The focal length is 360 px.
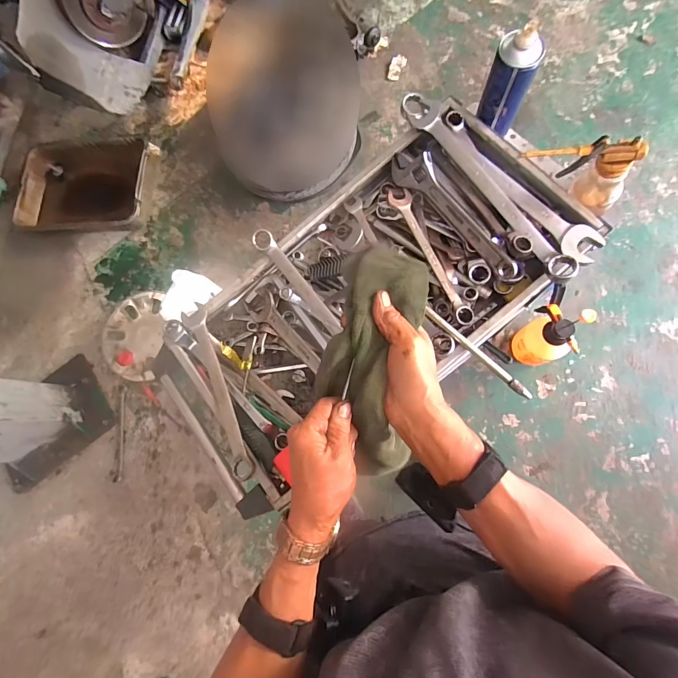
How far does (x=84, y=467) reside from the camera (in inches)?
53.57

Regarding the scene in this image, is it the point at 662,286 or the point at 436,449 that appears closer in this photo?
the point at 436,449

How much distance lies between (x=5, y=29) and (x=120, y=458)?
4.500 feet

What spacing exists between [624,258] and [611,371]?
14.88 inches

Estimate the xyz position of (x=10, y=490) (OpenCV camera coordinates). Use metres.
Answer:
(-1.215, 0.561, 1.349)

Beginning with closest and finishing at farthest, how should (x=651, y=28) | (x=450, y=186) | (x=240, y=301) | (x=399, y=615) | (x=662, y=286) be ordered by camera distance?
1. (x=399, y=615)
2. (x=450, y=186)
3. (x=240, y=301)
4. (x=662, y=286)
5. (x=651, y=28)

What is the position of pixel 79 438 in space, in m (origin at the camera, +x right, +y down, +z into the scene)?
(-0.961, 0.369, 1.350)

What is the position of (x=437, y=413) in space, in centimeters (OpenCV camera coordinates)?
(8.5, 6.5, 31.7)

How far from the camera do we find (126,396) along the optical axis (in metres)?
1.360

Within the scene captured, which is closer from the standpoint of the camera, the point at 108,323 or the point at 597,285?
the point at 597,285

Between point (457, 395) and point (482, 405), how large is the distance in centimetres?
9.0

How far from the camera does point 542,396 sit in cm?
119.0

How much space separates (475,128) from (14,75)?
1517 mm

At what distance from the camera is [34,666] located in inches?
50.93

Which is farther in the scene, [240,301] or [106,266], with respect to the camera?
[106,266]

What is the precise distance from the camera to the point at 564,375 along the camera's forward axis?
1.174 metres

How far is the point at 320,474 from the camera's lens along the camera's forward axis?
0.313m

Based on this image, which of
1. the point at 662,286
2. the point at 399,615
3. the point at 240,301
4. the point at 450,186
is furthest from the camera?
the point at 662,286

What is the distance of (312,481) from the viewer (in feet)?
1.020

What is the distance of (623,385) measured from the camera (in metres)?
1.144

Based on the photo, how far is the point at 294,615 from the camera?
309 millimetres

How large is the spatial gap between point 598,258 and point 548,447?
0.668m

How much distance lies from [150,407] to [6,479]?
0.559 metres
